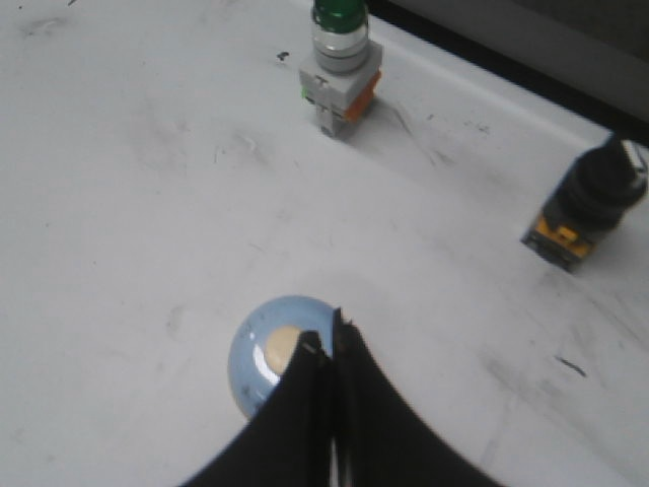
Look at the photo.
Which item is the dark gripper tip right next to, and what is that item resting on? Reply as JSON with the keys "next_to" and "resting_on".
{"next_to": "round pale blue object", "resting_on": "white surface"}

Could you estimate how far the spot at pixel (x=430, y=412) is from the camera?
approximately 22.8 cm

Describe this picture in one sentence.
A dark gripper points at a round pale blue object with a cream center on a scuffed white surface, with a green-topped part and a black-topped part farther back.

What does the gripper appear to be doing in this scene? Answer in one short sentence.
It seems to be reaching for or pressing a round object on the table.

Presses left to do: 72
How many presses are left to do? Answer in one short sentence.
There are 72 presses left to do.

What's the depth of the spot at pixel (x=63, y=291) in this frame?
approximately 25.6 cm

